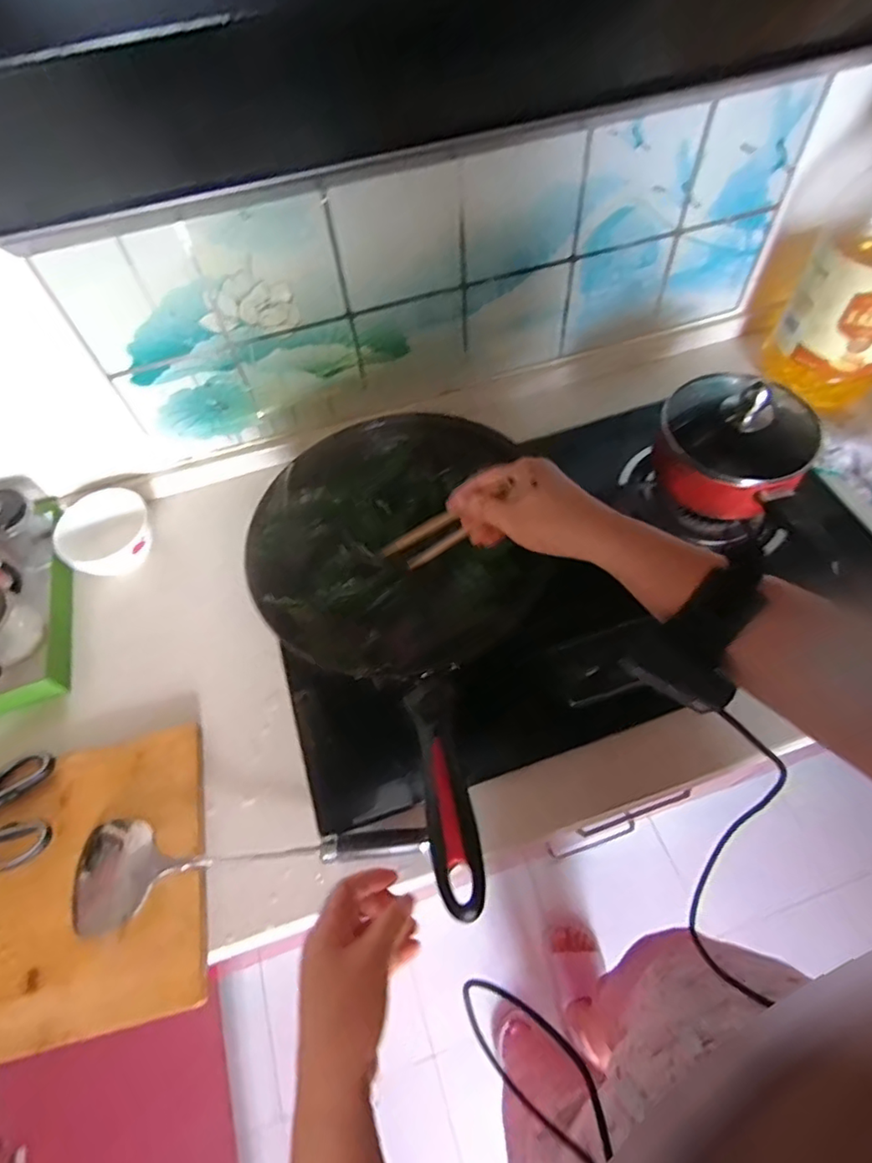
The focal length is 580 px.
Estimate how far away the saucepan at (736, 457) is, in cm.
65.7
